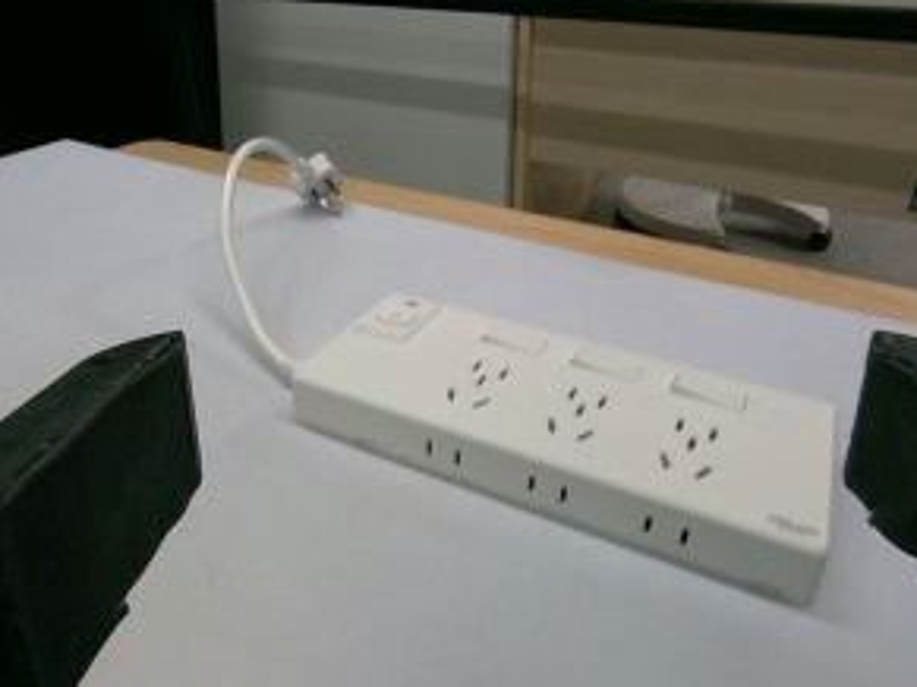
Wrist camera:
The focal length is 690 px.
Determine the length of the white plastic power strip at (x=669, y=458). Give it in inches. Roughly 8.2 in at its longest.
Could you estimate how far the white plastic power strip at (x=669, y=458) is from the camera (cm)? Roughly 25.0 cm.
